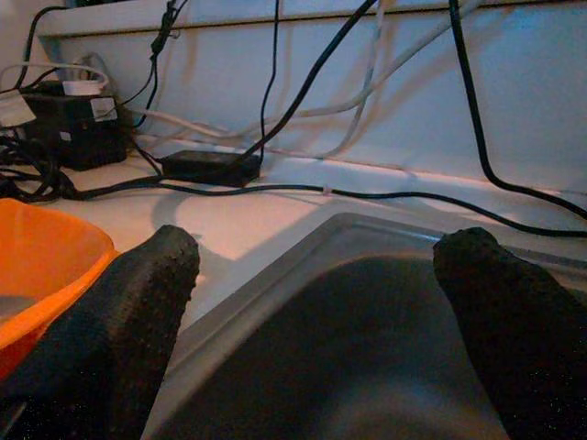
| further back: point (189,118) or point (476,184) | Point (189,118). |
| extra depth of point (136,36) over point (516,346) | 19.2 inches. |
| farther from viewpoint point (132,322) vs point (95,73) | Point (95,73). |
| depth at point (414,131) | 15.4 inches. |
